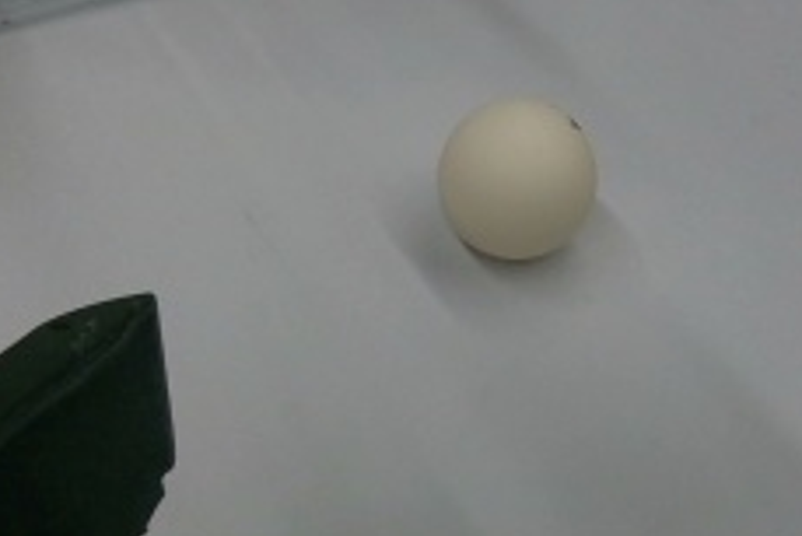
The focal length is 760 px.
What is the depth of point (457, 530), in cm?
15.8
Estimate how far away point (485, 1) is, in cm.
26.7
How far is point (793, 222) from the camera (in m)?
0.217
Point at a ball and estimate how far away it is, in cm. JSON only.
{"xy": [516, 180], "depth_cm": 17.6}
